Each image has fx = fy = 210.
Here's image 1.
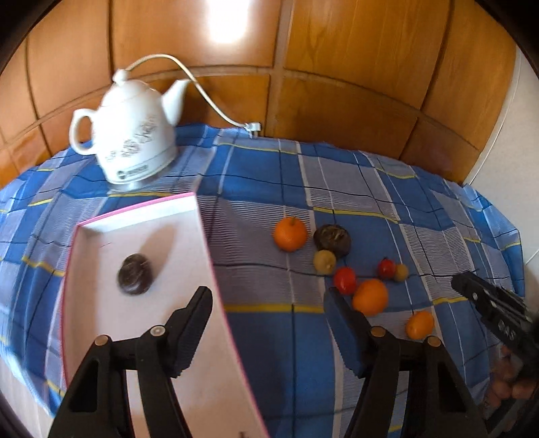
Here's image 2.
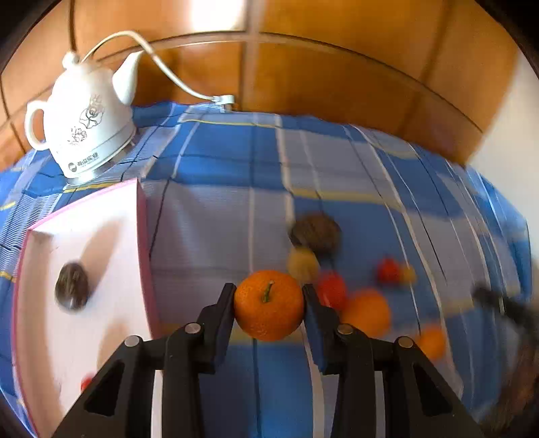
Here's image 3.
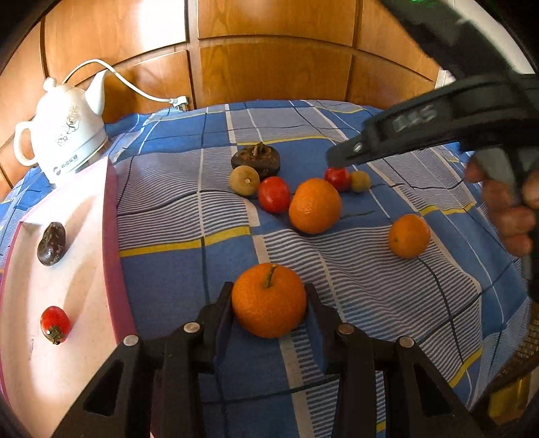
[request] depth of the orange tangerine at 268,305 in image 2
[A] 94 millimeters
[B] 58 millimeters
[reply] A
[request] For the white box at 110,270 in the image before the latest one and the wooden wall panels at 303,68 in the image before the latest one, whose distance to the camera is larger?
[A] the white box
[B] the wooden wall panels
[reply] B
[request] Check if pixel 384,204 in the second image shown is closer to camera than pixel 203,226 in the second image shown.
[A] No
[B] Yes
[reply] A
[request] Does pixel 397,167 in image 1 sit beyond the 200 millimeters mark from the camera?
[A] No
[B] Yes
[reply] B
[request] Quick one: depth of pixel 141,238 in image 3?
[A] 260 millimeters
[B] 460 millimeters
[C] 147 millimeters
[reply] C
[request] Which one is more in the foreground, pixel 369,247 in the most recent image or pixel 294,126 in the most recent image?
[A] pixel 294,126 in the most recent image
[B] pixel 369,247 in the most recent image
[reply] B
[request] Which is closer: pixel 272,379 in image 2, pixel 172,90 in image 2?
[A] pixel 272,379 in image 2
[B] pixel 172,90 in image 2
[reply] A
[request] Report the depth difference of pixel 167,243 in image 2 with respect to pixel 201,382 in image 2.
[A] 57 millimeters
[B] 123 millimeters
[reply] A
